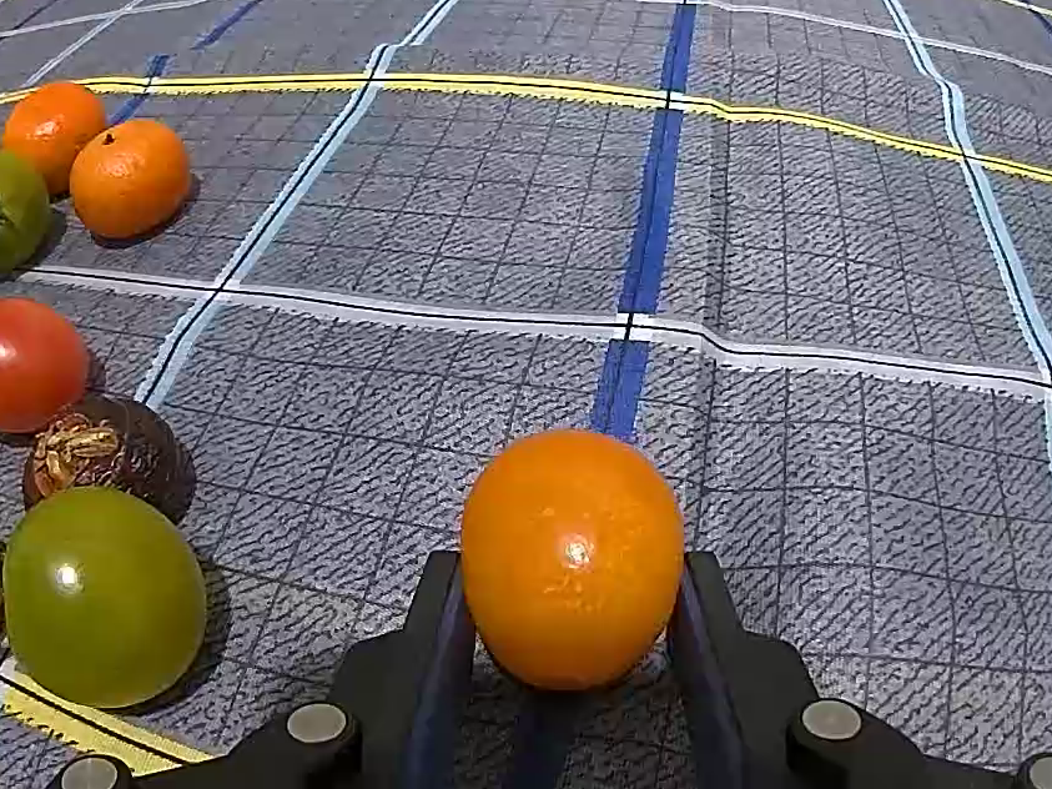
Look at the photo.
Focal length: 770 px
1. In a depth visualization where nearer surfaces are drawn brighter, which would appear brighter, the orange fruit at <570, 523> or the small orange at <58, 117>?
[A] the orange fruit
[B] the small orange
A
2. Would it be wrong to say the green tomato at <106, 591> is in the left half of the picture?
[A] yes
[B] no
B
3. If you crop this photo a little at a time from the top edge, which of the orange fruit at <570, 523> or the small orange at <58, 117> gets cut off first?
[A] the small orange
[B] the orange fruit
A
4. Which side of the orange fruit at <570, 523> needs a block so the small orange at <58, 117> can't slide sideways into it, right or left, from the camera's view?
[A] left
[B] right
A
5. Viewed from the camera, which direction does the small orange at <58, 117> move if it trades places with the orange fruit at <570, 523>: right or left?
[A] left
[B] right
B
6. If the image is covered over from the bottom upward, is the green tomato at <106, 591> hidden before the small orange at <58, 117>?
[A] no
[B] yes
B
